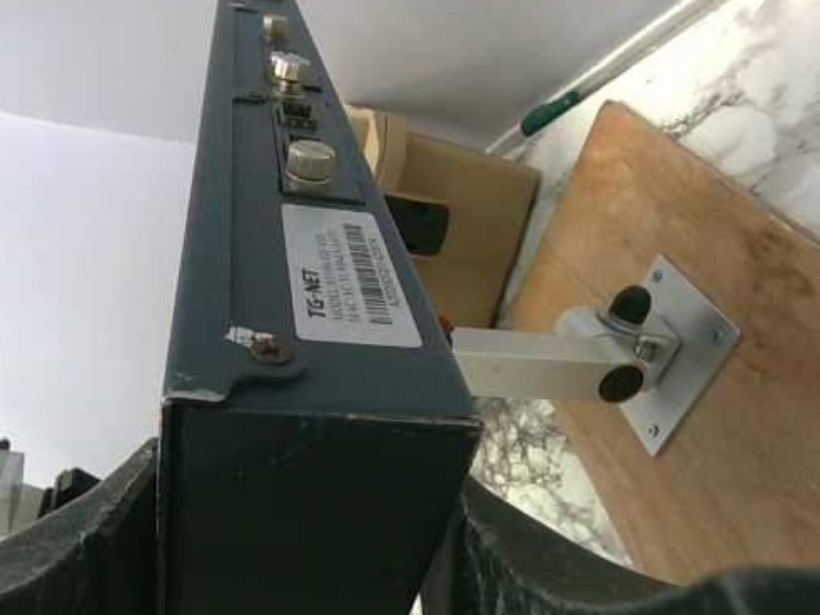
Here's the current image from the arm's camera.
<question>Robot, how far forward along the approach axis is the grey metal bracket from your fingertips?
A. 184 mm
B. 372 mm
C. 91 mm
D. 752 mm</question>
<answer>A.</answer>
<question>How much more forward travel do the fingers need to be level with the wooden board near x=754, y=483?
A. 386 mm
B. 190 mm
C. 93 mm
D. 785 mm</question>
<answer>C.</answer>
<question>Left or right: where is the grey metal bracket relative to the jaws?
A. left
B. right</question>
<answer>B.</answer>
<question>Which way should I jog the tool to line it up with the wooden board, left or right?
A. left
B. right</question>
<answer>B.</answer>
